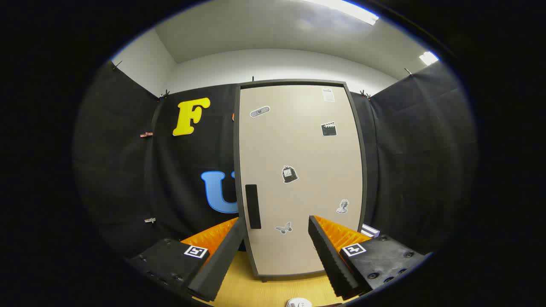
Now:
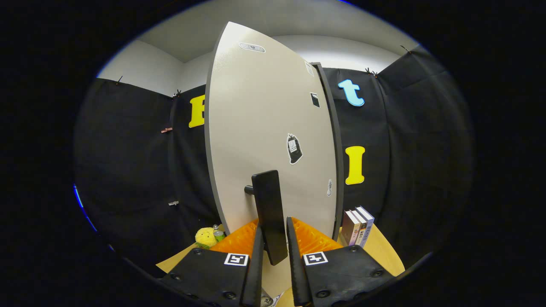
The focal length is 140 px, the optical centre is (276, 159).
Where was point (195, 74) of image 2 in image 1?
[187, 77]
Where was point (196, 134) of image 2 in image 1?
[180, 144]
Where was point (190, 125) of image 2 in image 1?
[174, 133]
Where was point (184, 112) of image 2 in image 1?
[170, 117]
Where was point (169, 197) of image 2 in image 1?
[145, 213]
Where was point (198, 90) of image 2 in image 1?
[188, 94]
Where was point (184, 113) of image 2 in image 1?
[168, 118]
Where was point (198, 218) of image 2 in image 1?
[178, 237]
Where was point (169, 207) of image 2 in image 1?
[146, 225]
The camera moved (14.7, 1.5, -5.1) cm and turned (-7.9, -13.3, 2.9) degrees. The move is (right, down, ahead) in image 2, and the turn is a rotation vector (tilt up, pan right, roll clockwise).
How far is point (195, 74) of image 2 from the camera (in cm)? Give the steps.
Match in image 1: (187, 77)
Lens distortion: too large to triangulate
Estimated depth ≈ 91.6 cm
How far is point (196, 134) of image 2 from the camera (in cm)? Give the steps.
Match in image 1: (180, 144)
Lens distortion: too large to triangulate
Estimated depth ≈ 89.3 cm
